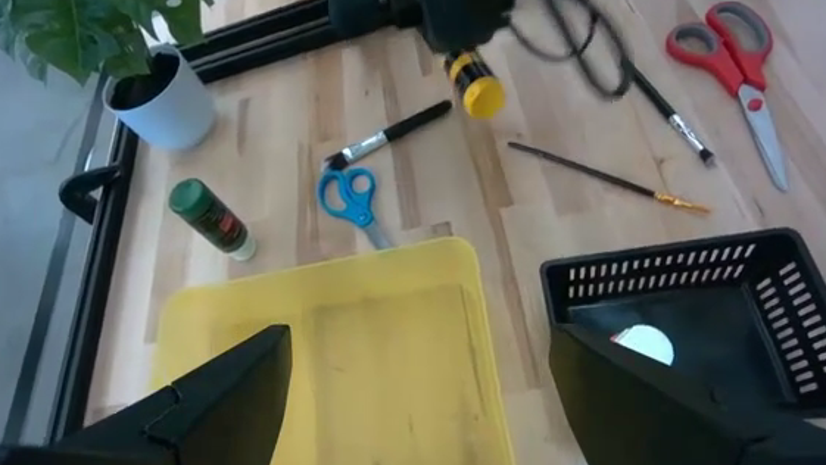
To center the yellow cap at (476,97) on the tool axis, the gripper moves 7 cm right and 5 cm up.
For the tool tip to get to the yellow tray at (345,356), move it 4 cm left, 15 cm down and 25 cm forward.
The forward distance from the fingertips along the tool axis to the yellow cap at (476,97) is 31 cm.
